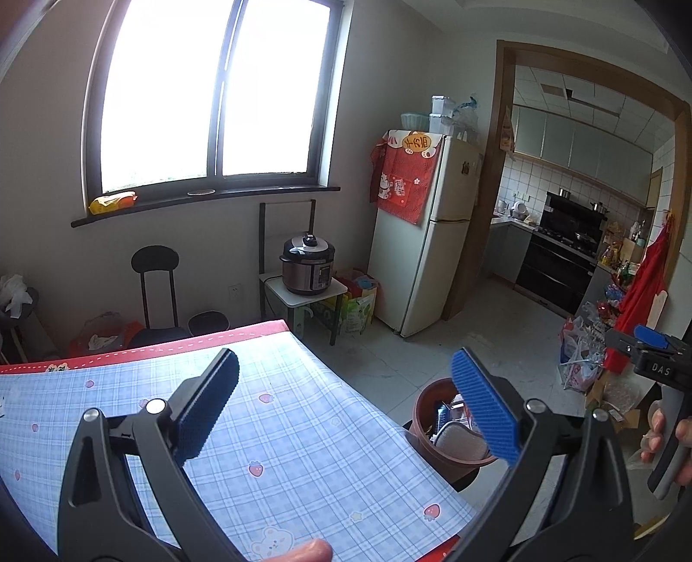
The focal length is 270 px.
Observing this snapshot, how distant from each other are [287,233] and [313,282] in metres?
0.42

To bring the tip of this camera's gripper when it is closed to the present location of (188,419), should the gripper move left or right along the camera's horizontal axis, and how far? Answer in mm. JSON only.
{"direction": "left", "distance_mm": 51}

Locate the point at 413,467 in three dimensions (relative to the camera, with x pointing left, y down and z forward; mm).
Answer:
(-110, 311, 344)

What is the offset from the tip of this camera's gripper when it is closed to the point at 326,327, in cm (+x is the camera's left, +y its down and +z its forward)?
(14.1, 31.9, 175.2)

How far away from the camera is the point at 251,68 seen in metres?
1.09

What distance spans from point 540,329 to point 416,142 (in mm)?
2173

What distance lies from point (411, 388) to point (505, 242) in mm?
2406

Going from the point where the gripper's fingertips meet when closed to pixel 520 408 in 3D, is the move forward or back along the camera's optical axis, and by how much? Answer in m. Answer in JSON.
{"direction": "back", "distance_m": 0.062}

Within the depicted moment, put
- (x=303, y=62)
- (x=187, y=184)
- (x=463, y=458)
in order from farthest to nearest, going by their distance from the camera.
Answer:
1. (x=303, y=62)
2. (x=187, y=184)
3. (x=463, y=458)

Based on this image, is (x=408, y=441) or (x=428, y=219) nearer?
(x=408, y=441)

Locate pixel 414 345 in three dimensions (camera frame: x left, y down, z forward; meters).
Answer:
(-0.487, 0.487, 1.826)

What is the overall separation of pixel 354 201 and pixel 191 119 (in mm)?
1213

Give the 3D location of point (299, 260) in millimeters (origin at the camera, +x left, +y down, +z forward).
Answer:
(233, -87, 1310)

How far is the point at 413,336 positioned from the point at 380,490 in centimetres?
166.0

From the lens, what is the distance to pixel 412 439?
427 mm

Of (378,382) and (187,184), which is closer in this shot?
(187,184)

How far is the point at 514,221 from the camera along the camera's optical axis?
107.90 inches

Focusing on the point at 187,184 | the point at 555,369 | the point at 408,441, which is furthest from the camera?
the point at 555,369

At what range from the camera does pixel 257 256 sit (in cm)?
153.6

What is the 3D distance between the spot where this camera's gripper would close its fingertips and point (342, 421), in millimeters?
393

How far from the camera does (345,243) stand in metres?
1.95

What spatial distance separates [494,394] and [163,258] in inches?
49.07

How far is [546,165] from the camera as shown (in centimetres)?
251.4

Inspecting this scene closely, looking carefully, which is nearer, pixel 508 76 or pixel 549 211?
pixel 508 76

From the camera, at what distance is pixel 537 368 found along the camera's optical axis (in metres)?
1.64

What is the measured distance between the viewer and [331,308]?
5.597 feet

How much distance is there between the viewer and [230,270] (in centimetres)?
145.0
